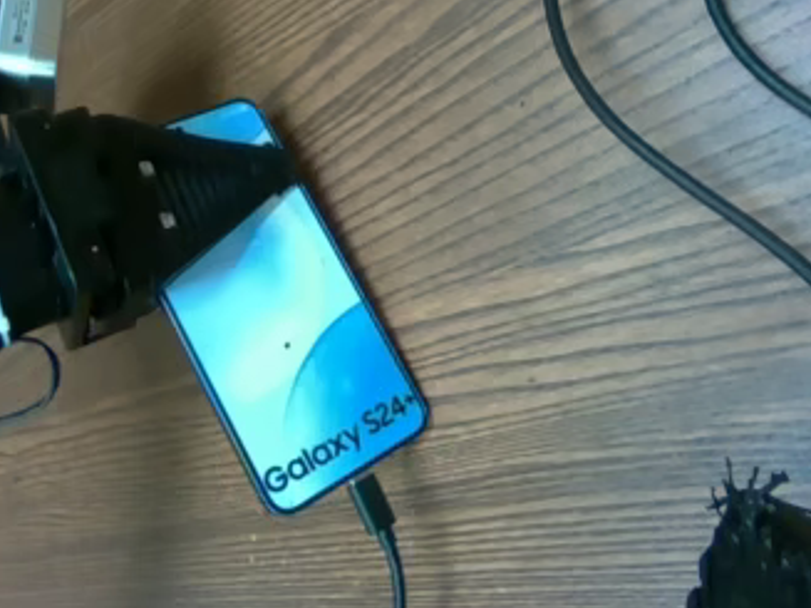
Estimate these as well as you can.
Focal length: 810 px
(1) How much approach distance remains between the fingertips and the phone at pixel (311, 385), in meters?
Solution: 0.193
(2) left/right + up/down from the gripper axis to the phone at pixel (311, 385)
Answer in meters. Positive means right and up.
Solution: (-0.008, -0.115)
